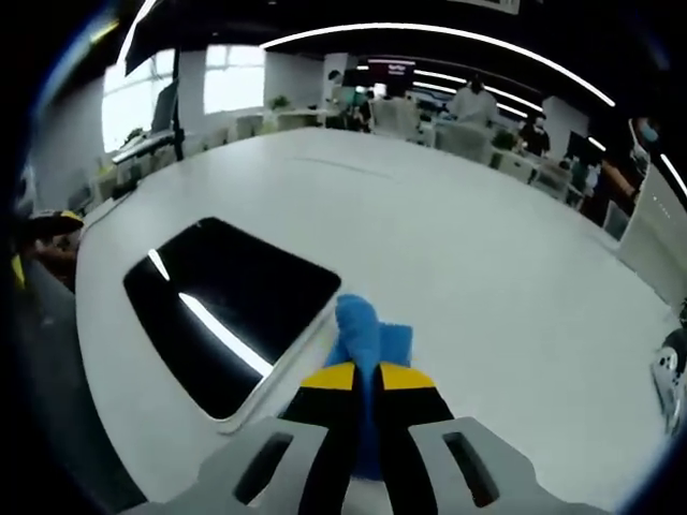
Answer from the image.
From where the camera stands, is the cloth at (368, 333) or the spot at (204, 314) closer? cloth at (368, 333)
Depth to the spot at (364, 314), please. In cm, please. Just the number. 12.2
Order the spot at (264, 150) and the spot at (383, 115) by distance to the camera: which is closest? spot at (264, 150)
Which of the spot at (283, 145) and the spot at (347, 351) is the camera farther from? spot at (283, 145)
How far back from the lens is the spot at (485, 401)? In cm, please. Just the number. 11.9
